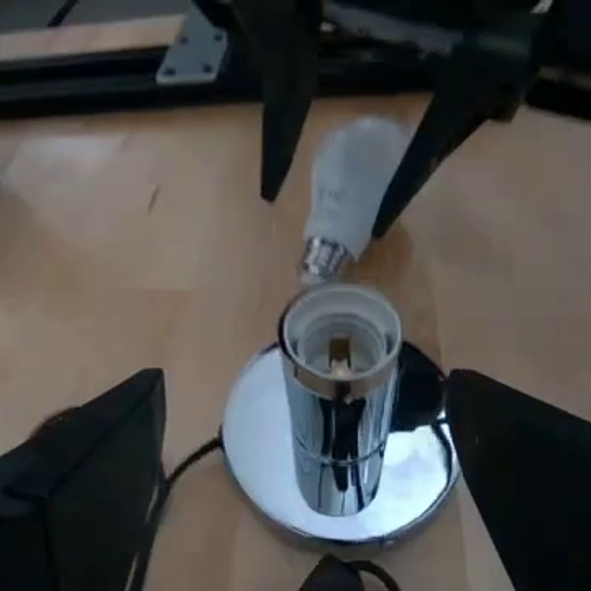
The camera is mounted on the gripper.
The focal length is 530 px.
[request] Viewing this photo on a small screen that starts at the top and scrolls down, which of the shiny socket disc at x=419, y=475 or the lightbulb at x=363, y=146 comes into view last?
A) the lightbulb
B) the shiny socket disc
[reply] B
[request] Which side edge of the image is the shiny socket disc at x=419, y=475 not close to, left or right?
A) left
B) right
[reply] A
